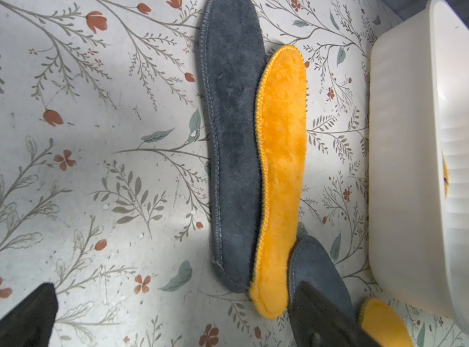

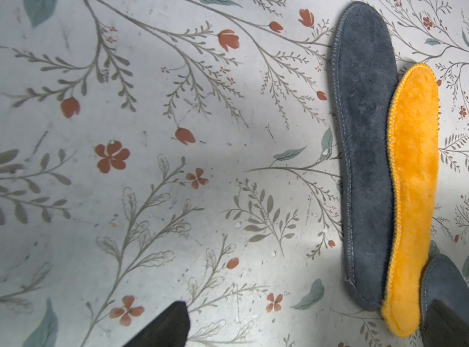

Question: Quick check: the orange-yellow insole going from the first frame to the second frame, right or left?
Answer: right

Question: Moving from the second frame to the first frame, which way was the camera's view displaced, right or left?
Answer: right

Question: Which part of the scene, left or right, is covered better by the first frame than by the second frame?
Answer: right

